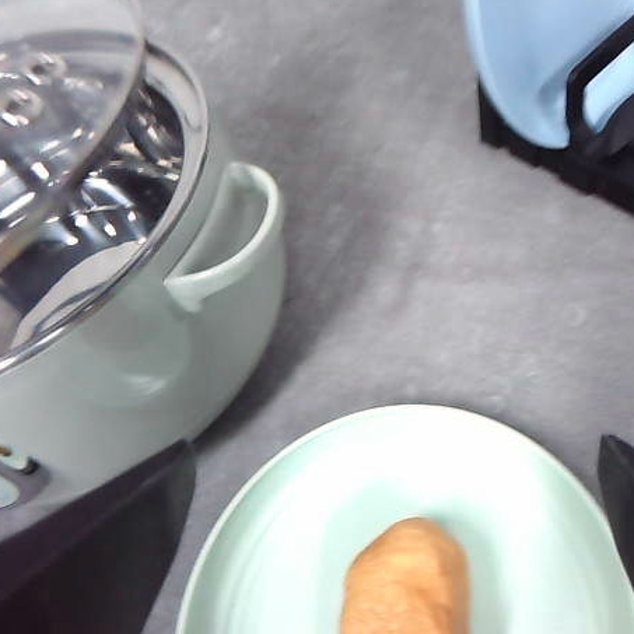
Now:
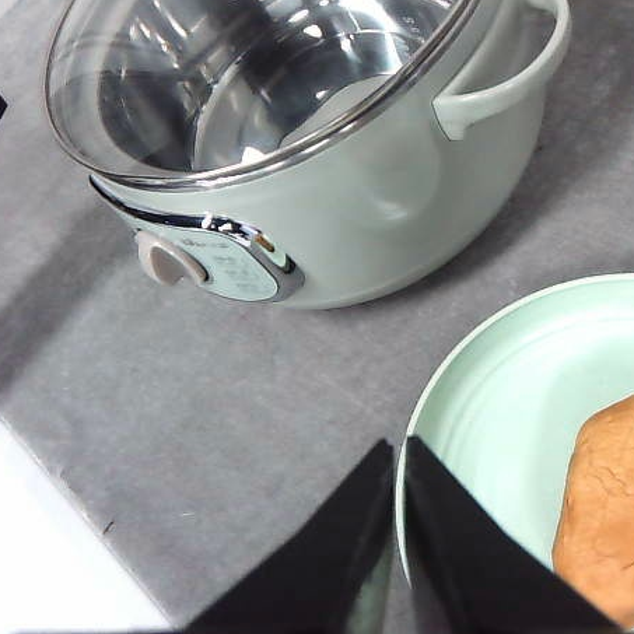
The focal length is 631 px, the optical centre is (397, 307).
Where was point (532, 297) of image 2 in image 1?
[293, 446]
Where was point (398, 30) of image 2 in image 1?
[135, 204]
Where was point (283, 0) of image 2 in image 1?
[3, 187]
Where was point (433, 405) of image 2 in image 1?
[208, 579]
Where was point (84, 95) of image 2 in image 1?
out of view
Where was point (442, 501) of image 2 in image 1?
on the gripper
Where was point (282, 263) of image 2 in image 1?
[21, 466]
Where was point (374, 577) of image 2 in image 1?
on the gripper
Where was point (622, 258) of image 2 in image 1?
[372, 391]
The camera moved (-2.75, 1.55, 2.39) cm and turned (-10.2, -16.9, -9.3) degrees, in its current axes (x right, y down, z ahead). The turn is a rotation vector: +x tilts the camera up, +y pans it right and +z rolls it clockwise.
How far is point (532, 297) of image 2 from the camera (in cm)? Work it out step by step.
In image 1: (293, 446)
Lens distortion: small
With the camera's turn undone = (293, 446) rotated by (10.2, 16.9, 9.3) degrees = (469, 328)
Disparity in x = 469 - 532 = -63 px
Pixels from centre = 469 - 397 = 72 px
Depth = (focal length * move right - pixels from centre * move ahead) / disparity = (631 * (-2.75) - 72 * 2.39) / (-63) = (-1735.25 - 172.08) / (-63) = -1907.33 / (-63) = 30.3 cm
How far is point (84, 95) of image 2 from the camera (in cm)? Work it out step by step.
In image 1: out of view, so can't triangulate
Estimated depth ≈ 33.2 cm
